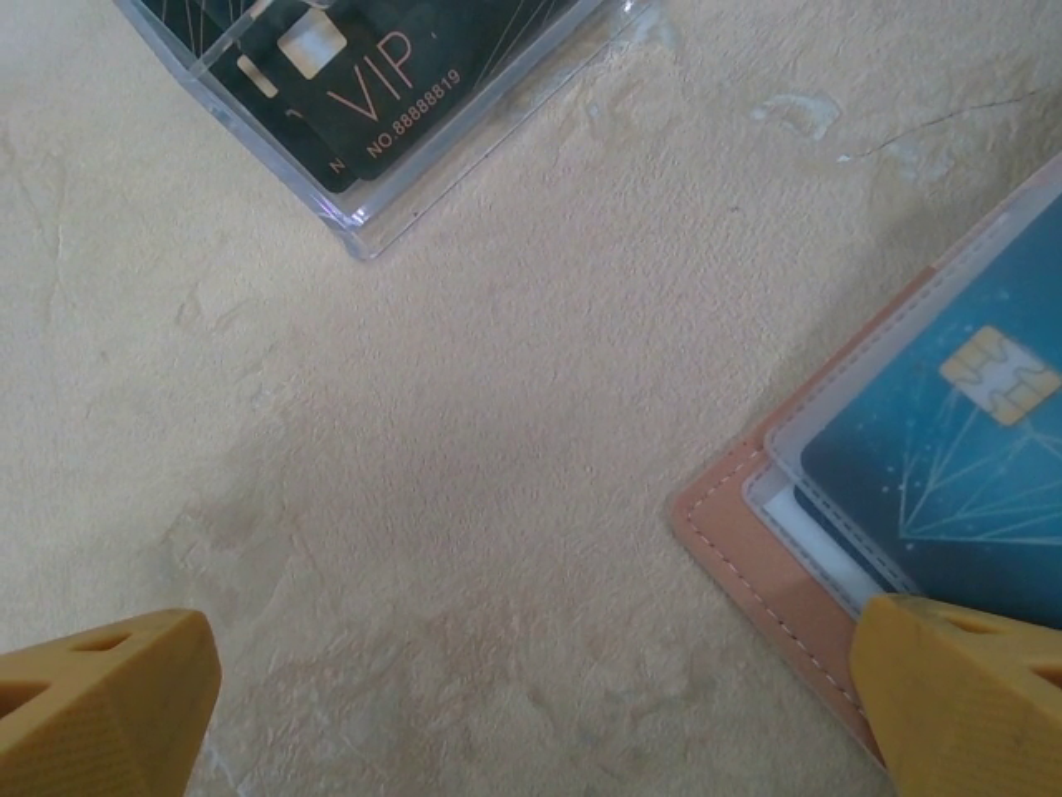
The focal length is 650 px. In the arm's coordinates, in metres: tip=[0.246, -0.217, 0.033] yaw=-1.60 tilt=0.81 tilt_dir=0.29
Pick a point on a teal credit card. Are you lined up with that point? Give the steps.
Teal credit card: at (953, 449)
Spot straight below the gripper: (564, 625)
Gap right in the picture ≈ 0.060 m
Gap up in the picture ≈ 0.025 m
Picture right, in the arm's axes = (cos(yaw), sin(yaw)) = (cos(-1.60), sin(-1.60)) = (-0.029, -1.000)
Picture up, in the arm's axes = (-sin(yaw), cos(yaw)) = (1.000, -0.029)
Move = gap right * picture right + gap up * picture up = 0.060 * (-0.029, -1.000) + 0.025 * (1.000, -0.029) = (0.023, -0.061) m
Target = tip + move = (0.246, -0.217) + (0.023, -0.061) = (0.269, -0.278) m
Length of the move = sqrt(0.023^2 + (-0.061)^2) = 0.065 m
Lined up (within 0.02 m)? 0.065 >= 0.02, so no
